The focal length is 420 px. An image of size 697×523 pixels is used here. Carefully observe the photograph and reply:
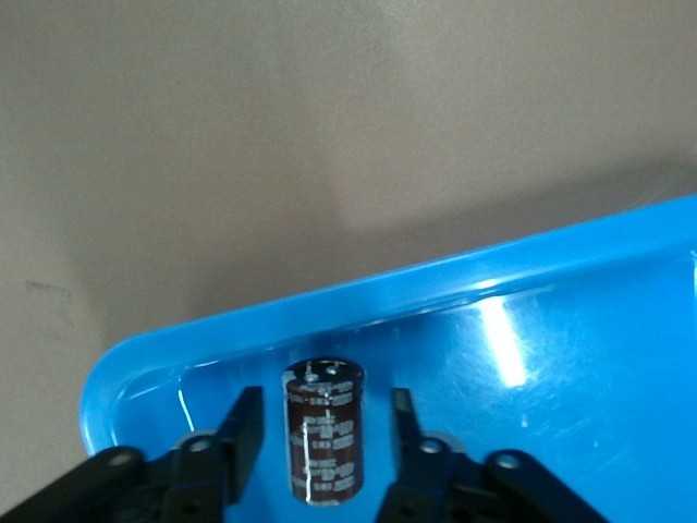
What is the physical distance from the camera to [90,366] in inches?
7.10

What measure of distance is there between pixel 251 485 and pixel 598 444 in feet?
0.46

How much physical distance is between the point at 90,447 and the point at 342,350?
0.10m

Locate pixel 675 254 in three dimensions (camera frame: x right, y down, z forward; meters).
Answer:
(0.113, -0.004, 0.145)

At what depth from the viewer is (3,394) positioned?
186mm

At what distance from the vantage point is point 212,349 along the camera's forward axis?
0.14 metres

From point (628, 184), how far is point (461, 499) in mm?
124

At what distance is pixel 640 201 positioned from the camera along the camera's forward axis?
0.501 ft

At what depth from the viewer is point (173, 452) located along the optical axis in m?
0.12

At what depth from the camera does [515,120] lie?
0.498ft

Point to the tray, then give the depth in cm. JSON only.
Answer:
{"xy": [566, 360], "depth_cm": 15.7}

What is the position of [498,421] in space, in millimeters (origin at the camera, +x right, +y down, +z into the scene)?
(57, 60, 163)

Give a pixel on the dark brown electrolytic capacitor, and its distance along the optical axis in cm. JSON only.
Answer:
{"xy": [322, 433], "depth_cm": 13.6}

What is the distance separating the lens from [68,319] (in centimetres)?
17.7

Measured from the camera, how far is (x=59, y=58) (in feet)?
0.52

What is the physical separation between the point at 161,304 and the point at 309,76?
0.11 m

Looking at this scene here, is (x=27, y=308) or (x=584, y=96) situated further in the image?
(x=27, y=308)

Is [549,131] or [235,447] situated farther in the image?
[549,131]

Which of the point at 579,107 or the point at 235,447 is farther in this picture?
the point at 579,107
